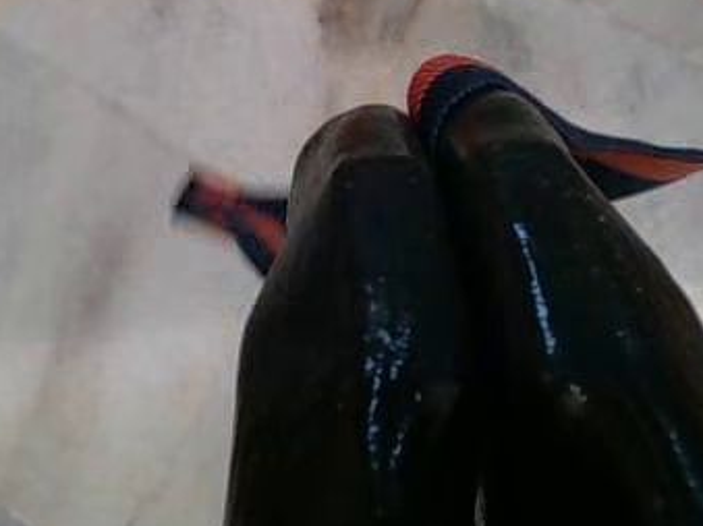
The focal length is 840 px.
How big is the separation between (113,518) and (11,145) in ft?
1.137

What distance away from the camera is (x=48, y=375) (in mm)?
716

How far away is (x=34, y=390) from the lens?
28.08 inches

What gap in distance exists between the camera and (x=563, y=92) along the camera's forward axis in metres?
0.751

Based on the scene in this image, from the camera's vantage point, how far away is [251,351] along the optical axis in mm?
77

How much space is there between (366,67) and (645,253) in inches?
28.28

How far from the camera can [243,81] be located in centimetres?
76.9

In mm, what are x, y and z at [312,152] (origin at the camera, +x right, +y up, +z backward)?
(-4, 13, -94)

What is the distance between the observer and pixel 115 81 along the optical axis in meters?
0.777

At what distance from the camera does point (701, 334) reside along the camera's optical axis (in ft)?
0.227

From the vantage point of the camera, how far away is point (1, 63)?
78.9 cm

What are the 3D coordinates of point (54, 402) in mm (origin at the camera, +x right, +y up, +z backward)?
(-248, -116, -710)

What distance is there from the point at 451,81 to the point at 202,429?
2.108 feet

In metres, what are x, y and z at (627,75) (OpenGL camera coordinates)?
(0.249, 0.170, -0.752)

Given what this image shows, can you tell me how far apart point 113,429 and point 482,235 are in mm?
682

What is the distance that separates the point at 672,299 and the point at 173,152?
28.42 inches

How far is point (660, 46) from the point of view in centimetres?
75.7

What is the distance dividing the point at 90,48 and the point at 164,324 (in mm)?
283
